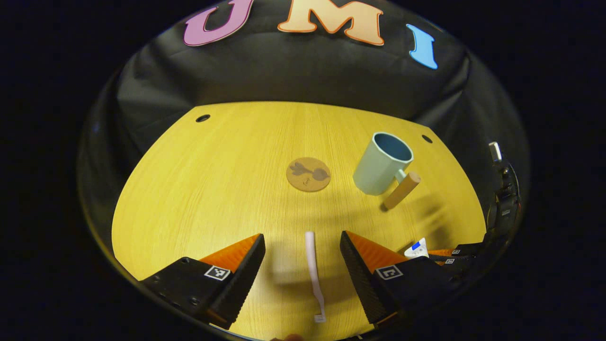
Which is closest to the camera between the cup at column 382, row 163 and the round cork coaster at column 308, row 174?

cup

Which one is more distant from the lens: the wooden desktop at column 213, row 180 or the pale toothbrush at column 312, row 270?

wooden desktop

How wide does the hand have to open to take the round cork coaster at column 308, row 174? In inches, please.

3.2

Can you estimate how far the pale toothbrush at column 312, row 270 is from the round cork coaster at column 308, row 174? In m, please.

0.180

